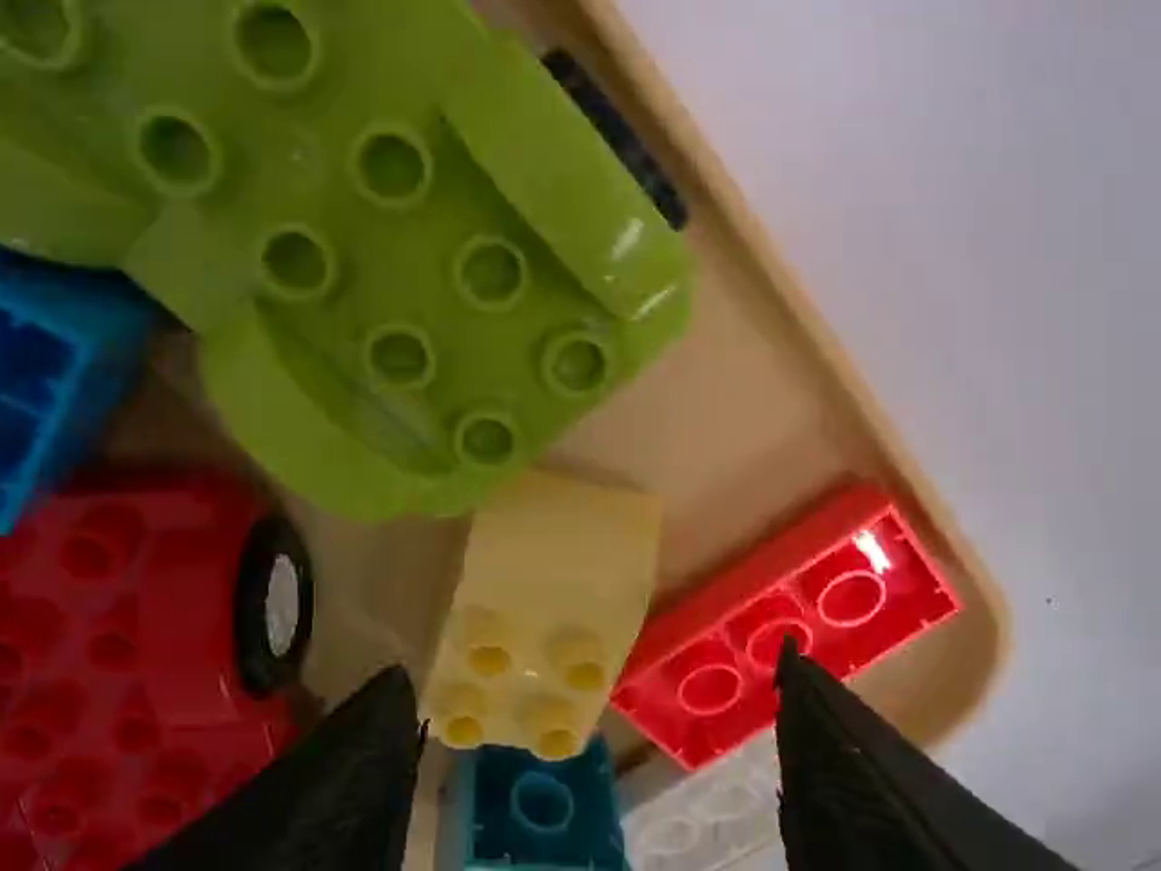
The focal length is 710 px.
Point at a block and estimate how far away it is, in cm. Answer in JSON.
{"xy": [848, 581], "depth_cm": 13.1}
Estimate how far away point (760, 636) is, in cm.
13.4
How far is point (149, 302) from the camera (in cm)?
9.6
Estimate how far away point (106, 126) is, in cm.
7.4
